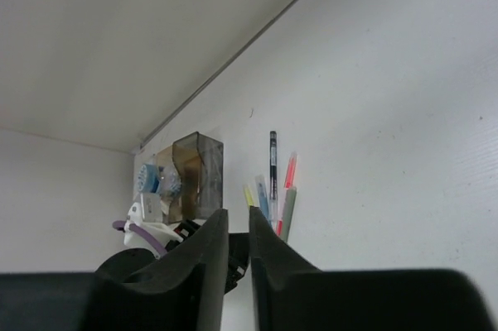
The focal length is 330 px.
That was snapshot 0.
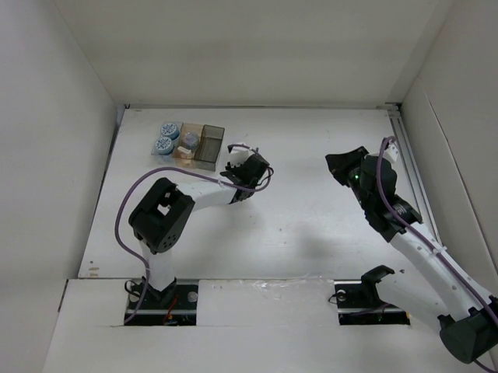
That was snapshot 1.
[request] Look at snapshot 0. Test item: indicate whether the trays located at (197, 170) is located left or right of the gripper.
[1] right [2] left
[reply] 2
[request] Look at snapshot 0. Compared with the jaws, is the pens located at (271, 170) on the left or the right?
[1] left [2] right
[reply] 2
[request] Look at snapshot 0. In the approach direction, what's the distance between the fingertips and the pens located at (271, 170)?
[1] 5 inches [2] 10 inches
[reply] 2
